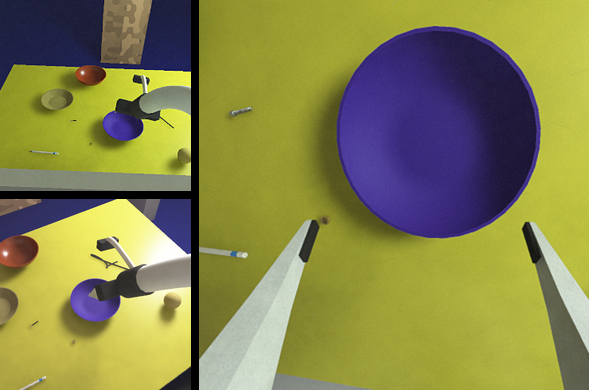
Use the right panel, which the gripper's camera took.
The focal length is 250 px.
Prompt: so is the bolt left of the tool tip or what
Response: yes

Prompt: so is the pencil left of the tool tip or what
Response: yes

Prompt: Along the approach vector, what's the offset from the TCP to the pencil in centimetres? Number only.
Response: 8.9

